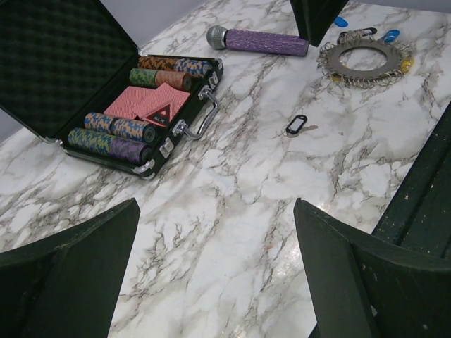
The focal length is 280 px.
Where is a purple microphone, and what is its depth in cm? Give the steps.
Position in the image: (221, 38)
Edges: (256, 51), (258, 32)
Span in the image = √((258 − 256)² + (51 − 32)²) = 19 px
Real span ≈ 3.9 cm
Distance = focal length × real span / span in the image = 280 × 3.9 / 19 = 57.5 cm
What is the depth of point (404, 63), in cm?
50.2
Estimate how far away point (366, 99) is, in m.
0.471
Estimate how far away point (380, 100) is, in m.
0.464
